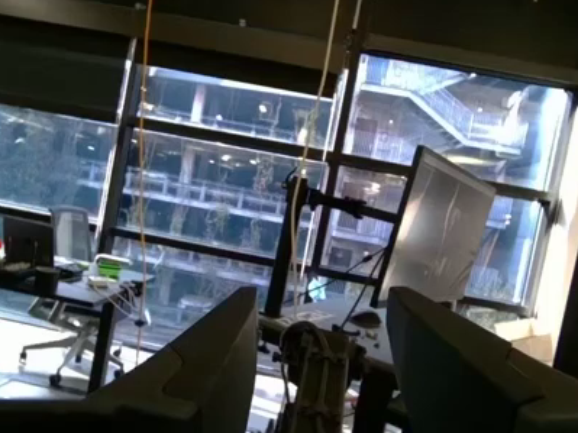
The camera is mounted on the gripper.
**Question:** From the camera's viewpoint, is pixel (45, 342) closer in than pixel (488, 335)? (Y/N)
**Answer:** N

**Question:** Which is closer: pixel (265, 257), pixel (451, 246)?
**Answer:** pixel (451, 246)

**Question:** How far do you reckon pixel (265, 257) is from pixel (170, 290) in feet?
**Answer:** 2.6ft

